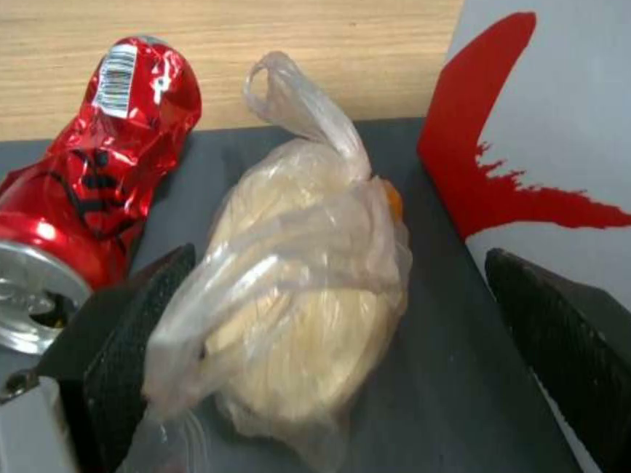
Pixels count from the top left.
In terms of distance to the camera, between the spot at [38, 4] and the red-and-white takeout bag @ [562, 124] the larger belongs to the spot at [38, 4].
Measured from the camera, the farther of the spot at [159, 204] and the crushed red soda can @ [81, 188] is the spot at [159, 204].
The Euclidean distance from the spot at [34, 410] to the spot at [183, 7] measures 35.3 cm.
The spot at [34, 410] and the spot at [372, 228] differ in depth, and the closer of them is the spot at [34, 410].
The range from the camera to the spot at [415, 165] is 24.6 cm.
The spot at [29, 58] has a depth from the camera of 27.4 cm.
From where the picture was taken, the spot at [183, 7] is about 34.5 cm away.
